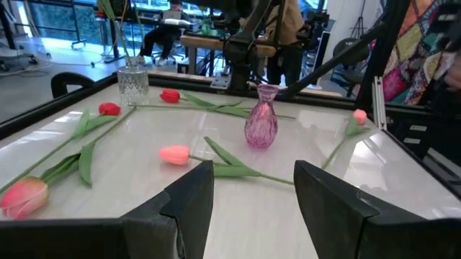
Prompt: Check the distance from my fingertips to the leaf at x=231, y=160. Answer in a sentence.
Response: From the fingertips, the distance to the leaf at x=231, y=160 comes to 24.0cm.

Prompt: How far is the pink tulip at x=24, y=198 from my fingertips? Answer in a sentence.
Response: The pink tulip at x=24, y=198 is located 26.5cm from the end effector's fingertips.

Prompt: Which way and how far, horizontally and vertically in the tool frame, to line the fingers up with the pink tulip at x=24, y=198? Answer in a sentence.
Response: Aligning the claw with the pink tulip at x=24, y=198 in the gripper's own frame takes 22.6cm to the left and 9.1cm down.

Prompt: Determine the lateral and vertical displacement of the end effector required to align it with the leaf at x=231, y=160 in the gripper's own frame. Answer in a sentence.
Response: The sideways and vertical offset from the gripper's axis to the leaf at x=231, y=160 is 1.3cm to the left and 10.4cm down.

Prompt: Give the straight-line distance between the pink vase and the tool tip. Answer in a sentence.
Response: Measured from the fingertips, the pink vase is 29.8cm away.

